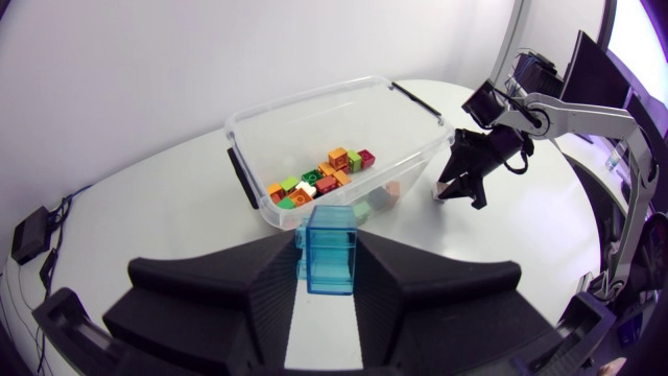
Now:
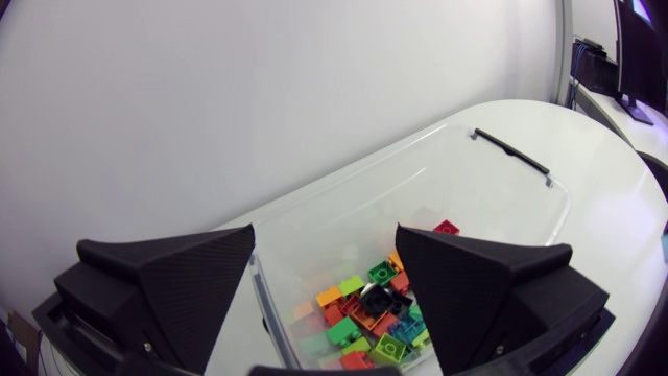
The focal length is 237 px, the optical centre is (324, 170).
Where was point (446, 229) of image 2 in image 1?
[364, 155]
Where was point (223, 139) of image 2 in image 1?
[199, 68]
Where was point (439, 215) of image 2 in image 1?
[360, 145]
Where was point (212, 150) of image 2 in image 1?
[188, 76]
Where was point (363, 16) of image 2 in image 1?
out of view
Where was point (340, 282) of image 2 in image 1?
[281, 181]
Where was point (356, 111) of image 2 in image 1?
[307, 62]
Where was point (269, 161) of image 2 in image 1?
[231, 91]
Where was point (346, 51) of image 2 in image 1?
[310, 15]
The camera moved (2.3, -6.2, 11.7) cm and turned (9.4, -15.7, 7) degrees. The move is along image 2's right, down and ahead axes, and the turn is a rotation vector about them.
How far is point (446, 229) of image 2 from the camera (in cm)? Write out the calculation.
Same point in image 1: (364, 155)
Lens distortion: too large to triangulate
Estimated depth ≈ 32.0 cm
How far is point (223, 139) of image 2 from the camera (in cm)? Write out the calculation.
Same point in image 1: (199, 68)
Lens distortion: too large to triangulate
Estimated depth ≈ 41.2 cm
